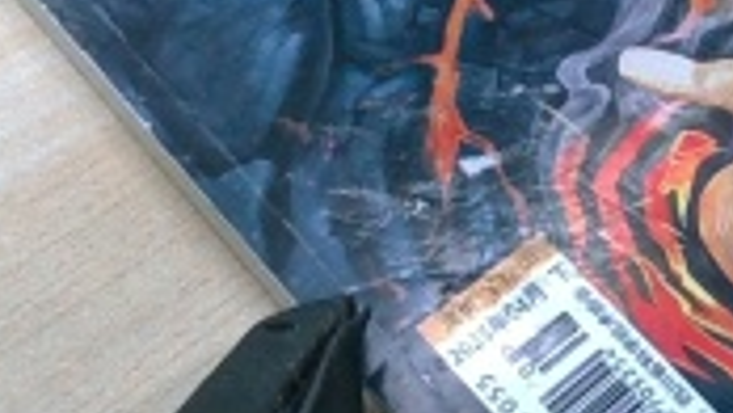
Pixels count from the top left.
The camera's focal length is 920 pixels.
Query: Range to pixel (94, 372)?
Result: 4.6 inches
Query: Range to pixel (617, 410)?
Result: 3.9 inches
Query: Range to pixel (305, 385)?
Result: 3.1 inches
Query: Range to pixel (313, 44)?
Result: 5.1 inches
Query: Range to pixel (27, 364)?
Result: 4.6 inches
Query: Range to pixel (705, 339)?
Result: 4.0 inches
